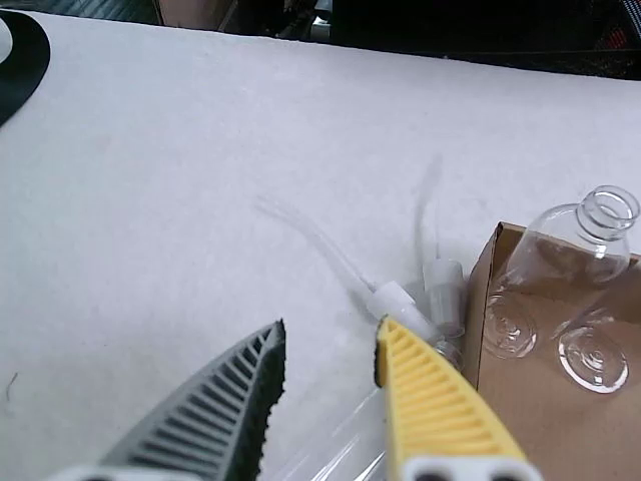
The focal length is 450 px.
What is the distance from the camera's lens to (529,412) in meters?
0.228

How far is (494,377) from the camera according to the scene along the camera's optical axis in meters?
0.235

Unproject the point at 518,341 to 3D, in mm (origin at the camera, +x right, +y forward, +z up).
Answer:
(110, 244, -56)

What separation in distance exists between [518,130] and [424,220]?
0.342 ft

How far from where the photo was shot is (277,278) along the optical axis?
25.3 centimetres

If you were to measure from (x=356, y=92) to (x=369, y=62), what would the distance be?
0.104 ft

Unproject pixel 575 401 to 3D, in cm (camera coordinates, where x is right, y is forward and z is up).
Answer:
(13.5, 23.4, -8.4)

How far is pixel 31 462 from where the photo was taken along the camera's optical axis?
0.200 meters

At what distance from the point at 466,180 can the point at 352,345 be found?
135 millimetres

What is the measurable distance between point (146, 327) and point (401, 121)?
20.7 cm

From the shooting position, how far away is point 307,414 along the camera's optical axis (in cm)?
21.9

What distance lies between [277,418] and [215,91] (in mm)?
212

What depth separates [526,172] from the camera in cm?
30.2

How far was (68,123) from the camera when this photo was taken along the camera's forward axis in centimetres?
29.0

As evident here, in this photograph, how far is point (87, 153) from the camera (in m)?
0.281

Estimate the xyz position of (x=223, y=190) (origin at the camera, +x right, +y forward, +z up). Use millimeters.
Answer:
(-54, 278, 28)

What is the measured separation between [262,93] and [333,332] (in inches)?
6.68

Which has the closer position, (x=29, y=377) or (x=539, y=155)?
(x=29, y=377)

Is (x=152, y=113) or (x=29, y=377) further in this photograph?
(x=152, y=113)

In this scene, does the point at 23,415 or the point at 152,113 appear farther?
the point at 152,113

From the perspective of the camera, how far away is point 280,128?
29.9 centimetres
